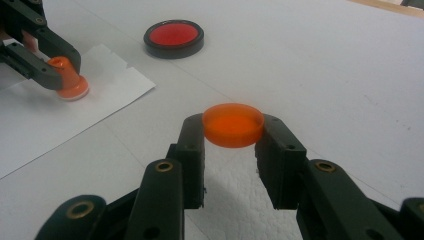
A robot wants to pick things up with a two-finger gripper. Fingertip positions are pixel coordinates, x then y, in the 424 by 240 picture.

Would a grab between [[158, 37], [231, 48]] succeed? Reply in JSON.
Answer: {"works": false, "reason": "finger_hits_object"}

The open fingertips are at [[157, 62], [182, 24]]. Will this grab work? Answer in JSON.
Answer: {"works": true}

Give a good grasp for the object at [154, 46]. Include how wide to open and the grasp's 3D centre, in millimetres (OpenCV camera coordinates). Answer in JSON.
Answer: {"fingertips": [[135, 45], [212, 37]], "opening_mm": 90, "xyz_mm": [-43, -92, 254]}

